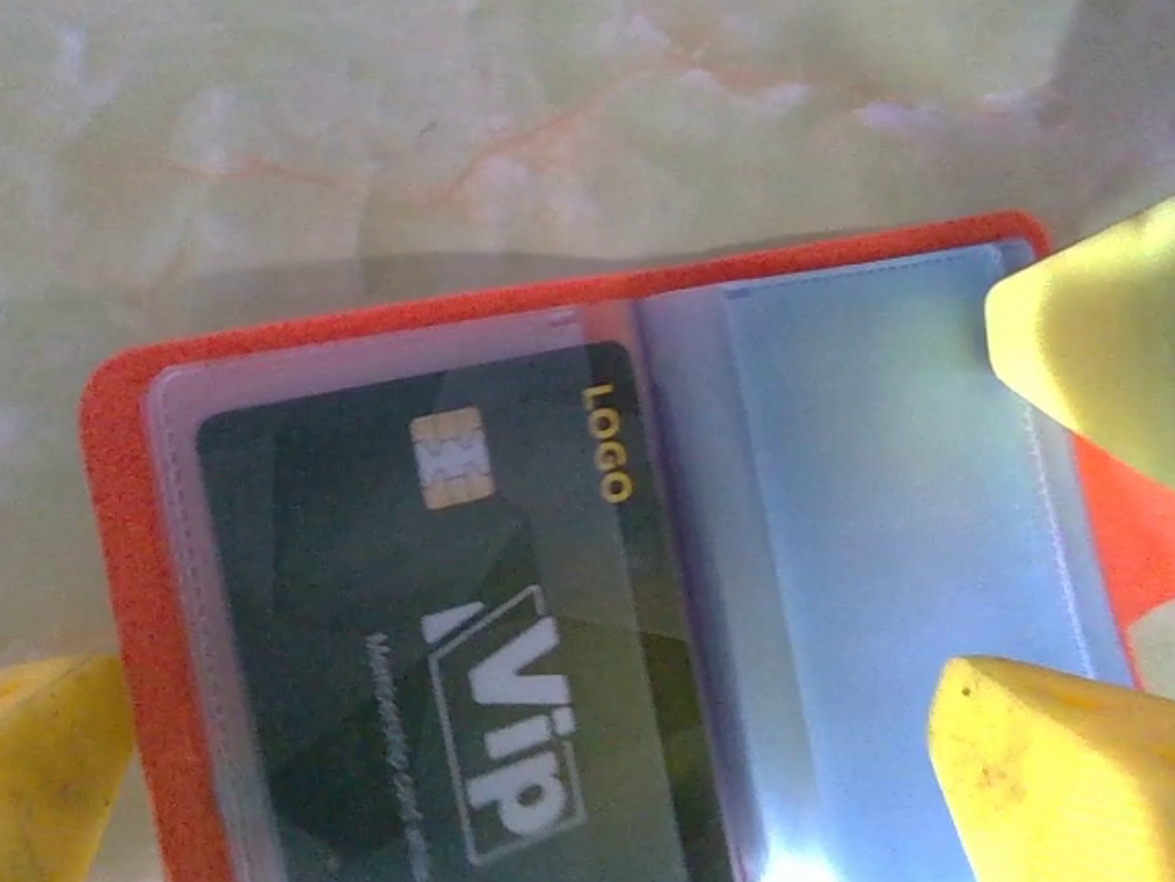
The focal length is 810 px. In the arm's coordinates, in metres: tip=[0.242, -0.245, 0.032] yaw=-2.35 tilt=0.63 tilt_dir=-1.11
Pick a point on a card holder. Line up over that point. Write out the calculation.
Card holder: at (130, 581)
Where the gripper would land: (519, 638)
Offset right in the picture ≈ -0.045 m
Offset up in the picture ≈ 0.007 m
Picture right, in the arm's axes = (cos(yaw), sin(yaw)) = (cos(-2.35), sin(-2.35)) = (-0.703, -0.711)
Picture up, in the arm's axes = (-sin(yaw), cos(yaw)) = (0.711, -0.703)
Move = offset right · picture right + offset up · picture up = -0.045 · (-0.703, -0.711) + 0.007 · (0.711, -0.703) = (0.037, 0.027) m
Target = tip + move = (0.242, -0.245) + (0.037, 0.027) = (0.279, -0.218) m
Distance to move = √(0.037² + 0.027²) = 0.046 m
Lined up to begin with (within 0.02 m)? 0.046 ≥ 0.02, so no
